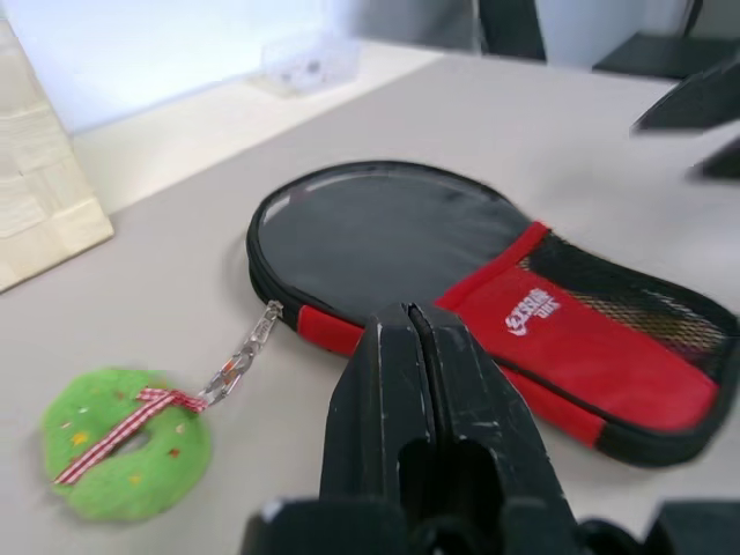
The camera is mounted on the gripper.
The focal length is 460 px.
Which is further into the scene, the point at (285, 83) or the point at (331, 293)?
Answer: The point at (285, 83), it's more distant.
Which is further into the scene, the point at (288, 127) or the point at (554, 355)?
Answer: The point at (288, 127), it's more distant.
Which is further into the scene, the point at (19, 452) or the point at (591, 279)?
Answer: The point at (591, 279), it's more distant.
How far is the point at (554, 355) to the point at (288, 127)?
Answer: Approximately 37.7 centimeters.
